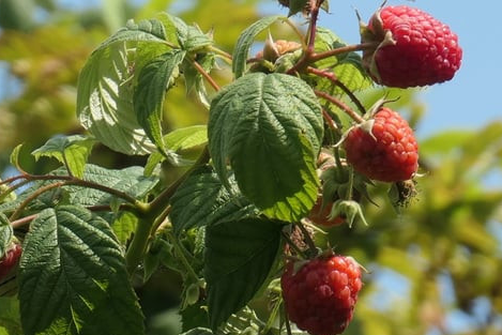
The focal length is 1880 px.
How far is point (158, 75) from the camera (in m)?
0.46
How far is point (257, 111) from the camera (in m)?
0.43
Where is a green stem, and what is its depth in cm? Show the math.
Position in the image: (154, 216)
Opposite edges: (127, 273), (203, 148)
Size in the image = √((203 − 127)² + (273 − 148)²) = 146 px
Physical size ≈ 3.8 cm
Depth = focal length × physical size ÷ size in the image = 1880 × 3.8 ÷ 146 = 48.9 cm
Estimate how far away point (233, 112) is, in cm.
43.4
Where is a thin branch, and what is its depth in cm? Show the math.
Position in the image: (338, 86)
Opposite edges: (308, 66), (365, 107)
Size in the image = √((365 − 308)² + (107 − 66)²) = 70 px
Physical size ≈ 1.7 cm
Depth = focal length × physical size ÷ size in the image = 1880 × 1.7 ÷ 70 = 45.7 cm
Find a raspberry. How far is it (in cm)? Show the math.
Position in the image: (410, 48)
Opposite edges: (361, 34), (461, 62)
Size in the image = √((461 − 361)² + (62 − 34)²) = 104 px
Physical size ≈ 2.6 cm
Depth = focal length × physical size ÷ size in the image = 1880 × 2.6 ÷ 104 = 47.0 cm
